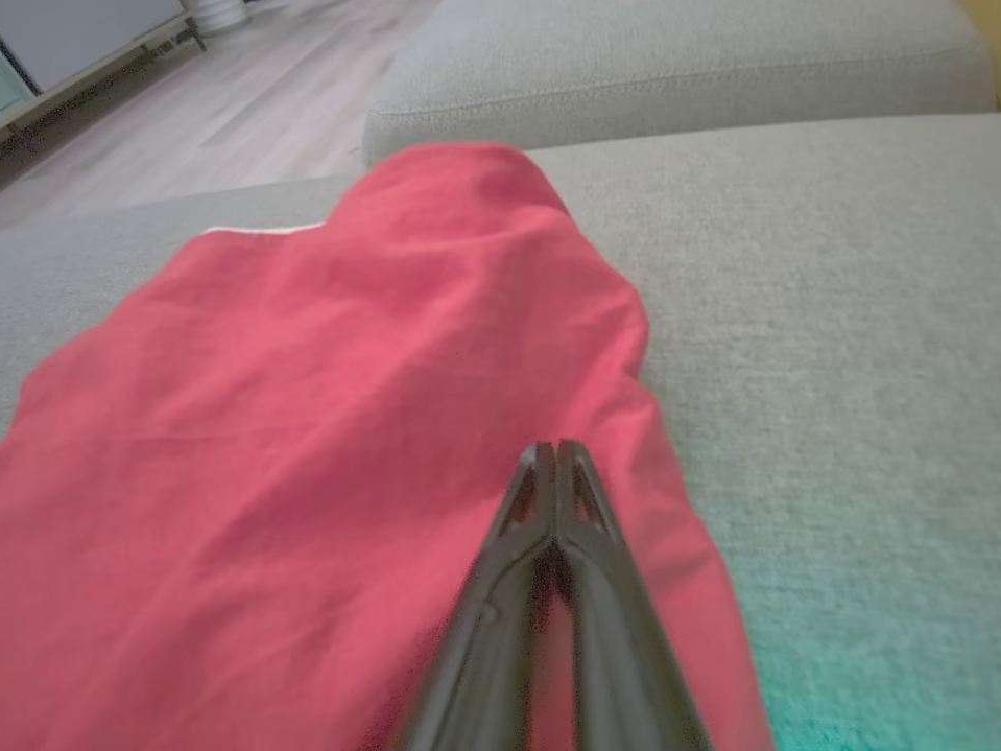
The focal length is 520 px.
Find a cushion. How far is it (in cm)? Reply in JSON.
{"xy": [531, 73], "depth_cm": 42.8}
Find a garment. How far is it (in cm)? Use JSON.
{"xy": [174, 571], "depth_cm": 7.8}
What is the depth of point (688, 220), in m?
0.186
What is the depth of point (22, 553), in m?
0.088
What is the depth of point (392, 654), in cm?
7.6
